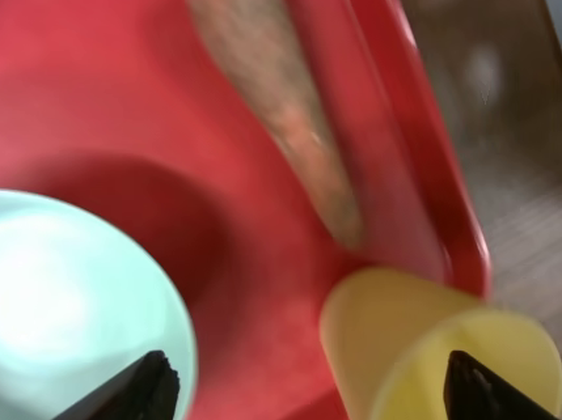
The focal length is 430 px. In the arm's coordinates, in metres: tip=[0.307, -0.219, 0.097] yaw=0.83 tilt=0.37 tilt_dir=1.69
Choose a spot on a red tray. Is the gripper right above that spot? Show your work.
Red tray: pixel (64, 98)
Going straight down, the gripper lands at: (251, 255)
Offset right in the picture: about -0.072 m
Offset up in the picture: about 0.068 m
Picture right, in the arm's axes = (cos(yaw), sin(yaw)) = (cos(0.83), sin(0.83)) = (0.675, 0.738)
Picture up, in the arm's axes = (-sin(yaw), cos(yaw)) = (-0.738, 0.675)
Move = offset right * picture right + offset up * picture up = -0.072 * (0.675, 0.738) + 0.068 * (-0.738, 0.675) = (-0.099, -0.007) m
Goal = tip + move = (0.307, -0.219) + (-0.099, -0.007) = (0.208, -0.226) m
Length of the move = sqrt((-0.099)^2 + (-0.007)^2) = 0.099 m
Lined up (within 0.02 m)? 0.099 >= 0.02, so no
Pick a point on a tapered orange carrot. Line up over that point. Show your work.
Tapered orange carrot: pixel (239, 12)
Going straight down, the gripper lands at: (251, 255)
Offset right in the picture: about -0.006 m
Offset up in the picture: about 0.096 m
Picture right, in the arm's axes = (cos(yaw), sin(yaw)) = (cos(0.83), sin(0.83)) = (0.675, 0.738)
Picture up, in the arm's axes = (-sin(yaw), cos(yaw)) = (-0.738, 0.675)
Move = offset right * picture right + offset up * picture up = -0.006 * (0.675, 0.738) + 0.096 * (-0.738, 0.675) = (-0.075, 0.060) m
Goal = tip + move = (0.307, -0.219) + (-0.075, 0.060) = (0.232, -0.159) m
Length of the move = sqrt((-0.075)^2 + 0.060^2) = 0.096 m
Lined up already (within 0.02 m)? 0.096 >= 0.02, so no
